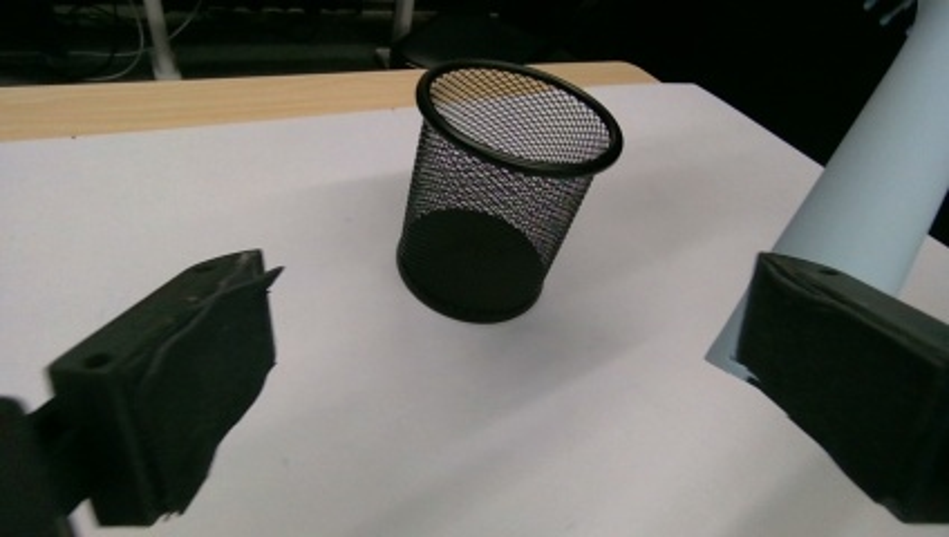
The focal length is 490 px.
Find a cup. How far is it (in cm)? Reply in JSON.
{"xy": [504, 189], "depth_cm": 18.8}
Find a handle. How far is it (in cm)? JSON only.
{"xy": [885, 168], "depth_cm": 11.6}
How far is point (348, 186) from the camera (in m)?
0.299
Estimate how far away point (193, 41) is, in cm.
161.0
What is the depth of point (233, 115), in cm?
35.5
